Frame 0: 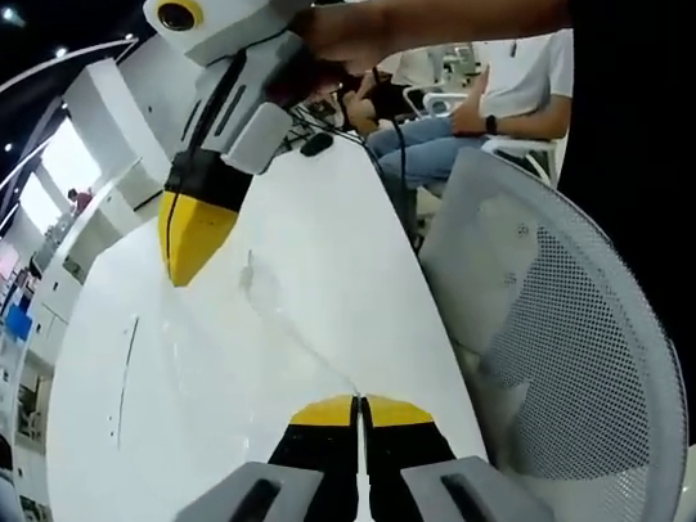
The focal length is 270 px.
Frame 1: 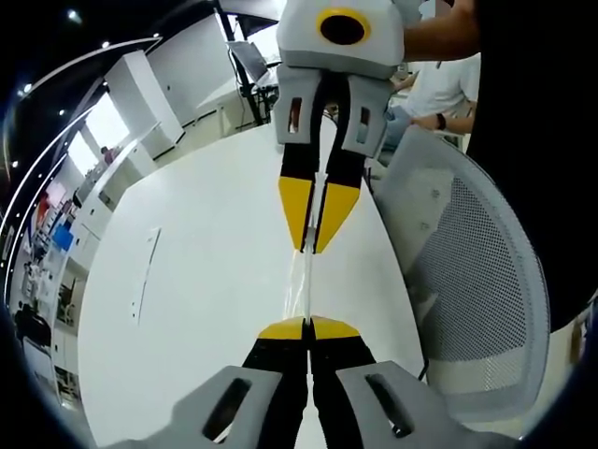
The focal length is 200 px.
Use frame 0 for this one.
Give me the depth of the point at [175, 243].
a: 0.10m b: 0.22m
a
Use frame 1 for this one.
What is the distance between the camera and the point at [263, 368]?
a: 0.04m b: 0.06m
b
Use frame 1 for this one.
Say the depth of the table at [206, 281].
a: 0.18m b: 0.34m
b
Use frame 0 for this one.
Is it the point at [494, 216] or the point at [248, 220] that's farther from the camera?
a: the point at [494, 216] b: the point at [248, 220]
b
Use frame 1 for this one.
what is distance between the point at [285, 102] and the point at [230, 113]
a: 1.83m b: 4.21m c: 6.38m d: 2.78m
d
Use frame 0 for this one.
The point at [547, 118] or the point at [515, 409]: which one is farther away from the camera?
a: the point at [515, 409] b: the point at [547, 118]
b
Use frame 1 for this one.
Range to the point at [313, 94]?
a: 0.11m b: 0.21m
a
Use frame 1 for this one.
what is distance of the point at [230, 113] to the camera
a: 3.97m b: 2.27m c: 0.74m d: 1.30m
b
